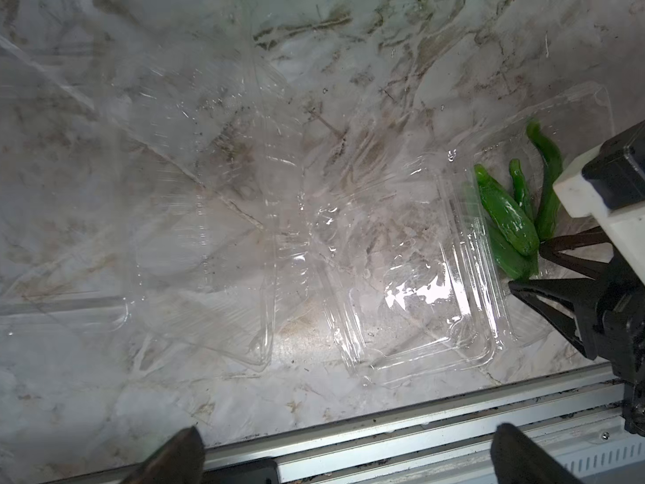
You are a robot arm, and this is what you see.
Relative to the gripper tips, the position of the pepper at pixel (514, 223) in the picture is higher.
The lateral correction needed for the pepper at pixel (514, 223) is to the right.
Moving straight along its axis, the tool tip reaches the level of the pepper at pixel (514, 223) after 19 cm.
